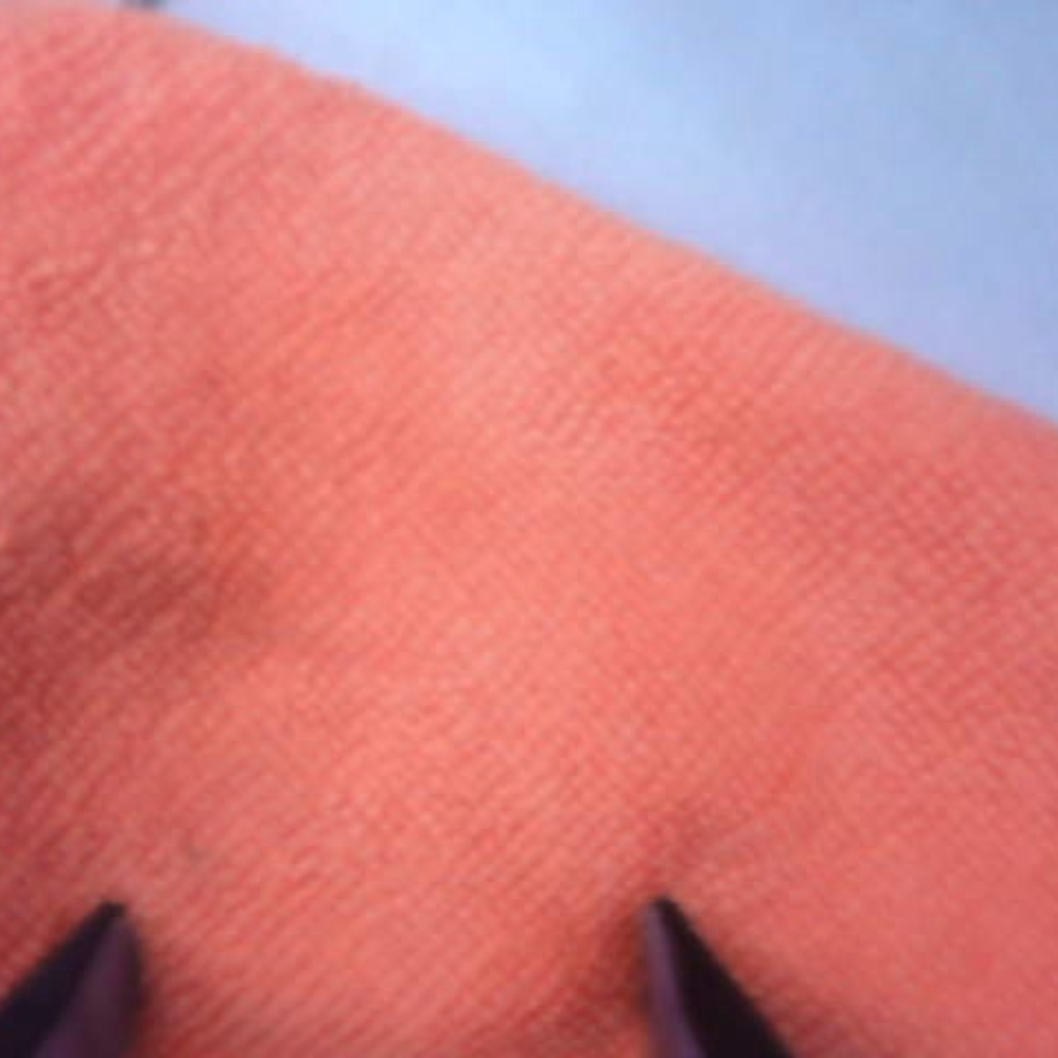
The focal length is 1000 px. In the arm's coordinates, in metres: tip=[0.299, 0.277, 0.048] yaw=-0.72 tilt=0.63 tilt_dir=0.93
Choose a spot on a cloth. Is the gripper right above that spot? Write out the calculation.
Cloth: at (426, 554)
Spot straight below the gripper: (397, 902)
Error right in the image ≈ 0.002 m
Error up in the image ≈ 0.035 m
Image right, in the arm's axes = (cos(yaw), sin(yaw)) = (cos(-0.72), sin(-0.72)) = (0.752, -0.659)
Image up, in the arm's axes = (-sin(yaw), cos(yaw)) = (0.659, 0.752)
Move = error right * image right + error up * image up = 0.002 * (0.752, -0.659) + 0.035 * (0.659, 0.752) = (0.025, 0.025) m
New position = tip + move = (0.299, 0.277) + (0.025, 0.025) = (0.324, 0.302) m
Distance to move = sqrt(0.025^2 + 0.025^2) = 0.035 m
Lined up (within 0.02 m)? 0.035 >= 0.02, so no
